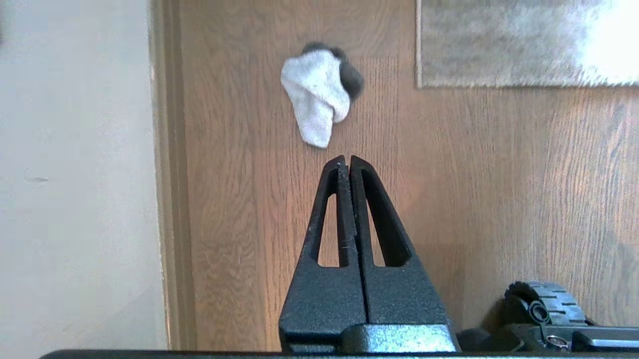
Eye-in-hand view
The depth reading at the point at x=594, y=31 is 52.2 centimeters.
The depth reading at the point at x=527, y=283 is 51.8 centimeters.
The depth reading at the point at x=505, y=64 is 53.3 centimeters.
